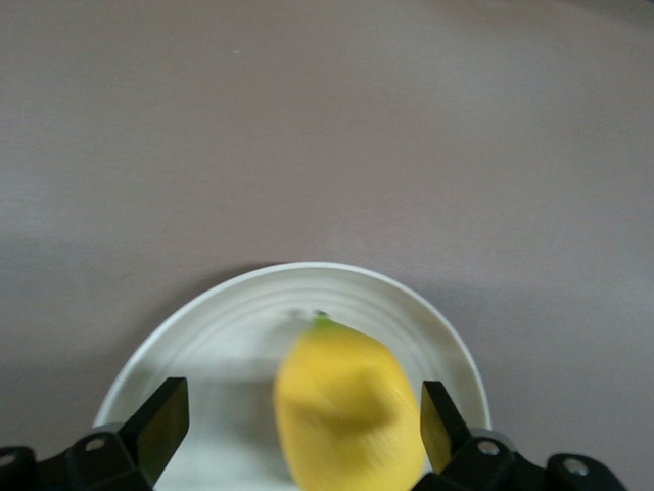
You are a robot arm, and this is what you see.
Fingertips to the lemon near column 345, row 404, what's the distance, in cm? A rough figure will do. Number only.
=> 2
